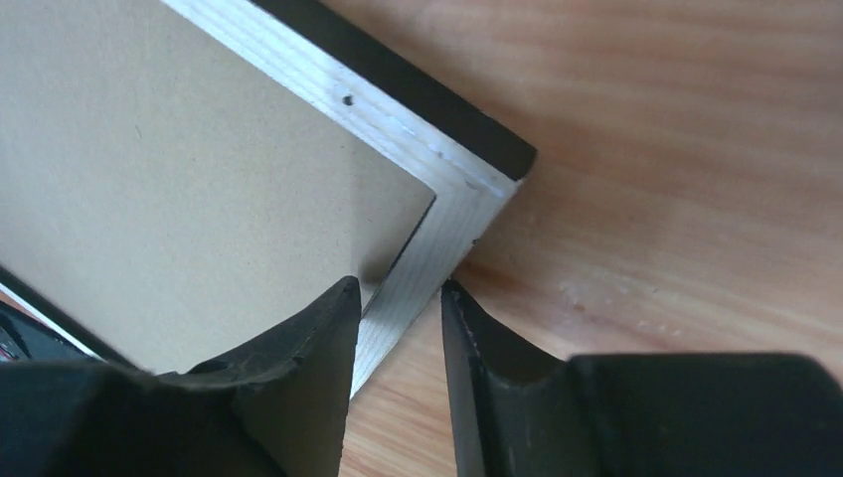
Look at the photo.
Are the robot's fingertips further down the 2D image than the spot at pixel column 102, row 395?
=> No.
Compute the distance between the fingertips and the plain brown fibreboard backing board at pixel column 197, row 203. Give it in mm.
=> 99 mm away.
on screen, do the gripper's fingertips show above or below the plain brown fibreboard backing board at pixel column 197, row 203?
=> In the image, the gripper's fingertips are below the plain brown fibreboard backing board at pixel column 197, row 203.
